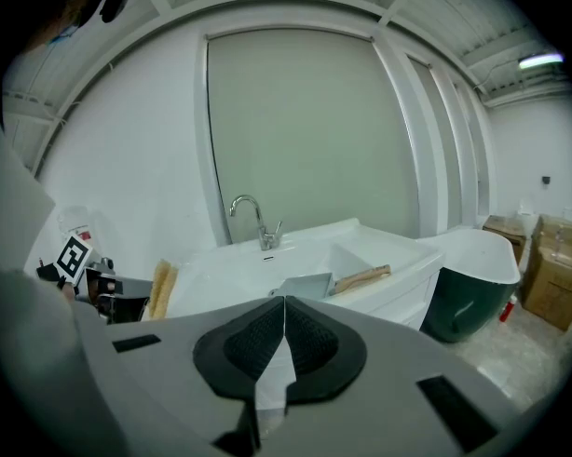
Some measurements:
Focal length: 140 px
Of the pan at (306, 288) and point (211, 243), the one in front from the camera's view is the pan at (306, 288).
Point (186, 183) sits 61 centimetres from the camera.
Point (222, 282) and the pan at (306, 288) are 37 centimetres apart.
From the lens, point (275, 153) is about 78 centimetres away.
